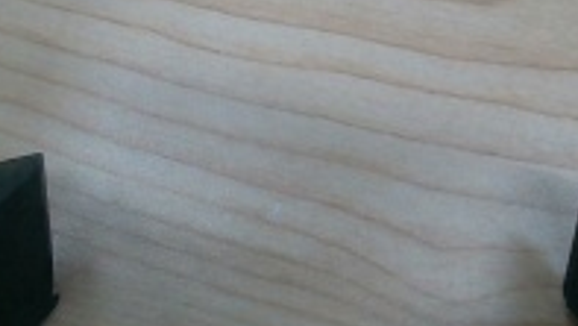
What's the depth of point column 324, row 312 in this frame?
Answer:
about 3.9 inches
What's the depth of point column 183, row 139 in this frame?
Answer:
about 4.4 inches
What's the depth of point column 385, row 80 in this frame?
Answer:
about 4.7 inches
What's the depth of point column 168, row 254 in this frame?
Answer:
about 4.0 inches
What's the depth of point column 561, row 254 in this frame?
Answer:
about 4.2 inches
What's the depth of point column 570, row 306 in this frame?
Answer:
about 4.0 inches
